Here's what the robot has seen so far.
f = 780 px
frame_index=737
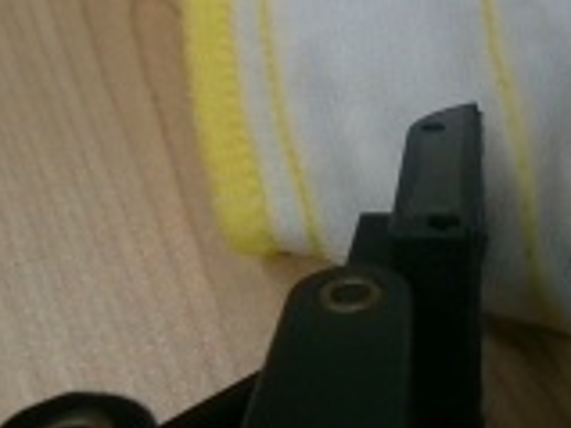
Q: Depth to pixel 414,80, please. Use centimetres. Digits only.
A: 12.3
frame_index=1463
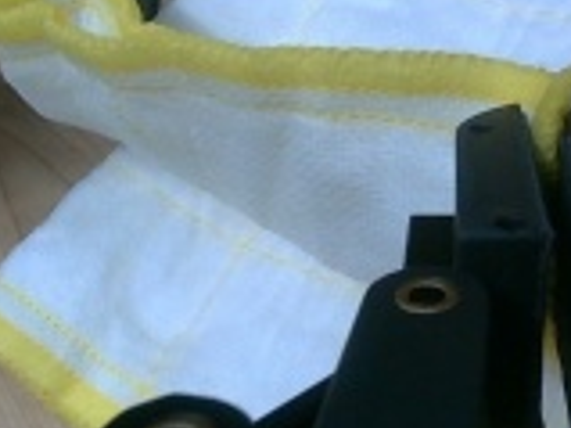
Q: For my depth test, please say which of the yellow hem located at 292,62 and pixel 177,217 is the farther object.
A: pixel 177,217
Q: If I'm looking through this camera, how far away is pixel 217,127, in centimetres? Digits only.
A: 16.0
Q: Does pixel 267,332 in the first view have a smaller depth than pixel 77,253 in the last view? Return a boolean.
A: True
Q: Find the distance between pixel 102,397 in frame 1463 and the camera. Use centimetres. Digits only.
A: 16.7
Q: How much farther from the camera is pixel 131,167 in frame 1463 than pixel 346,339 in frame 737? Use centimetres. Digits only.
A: 12.3
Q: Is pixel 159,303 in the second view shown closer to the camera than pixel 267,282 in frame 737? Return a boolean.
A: False
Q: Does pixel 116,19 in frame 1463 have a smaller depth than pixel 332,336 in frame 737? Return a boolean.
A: False
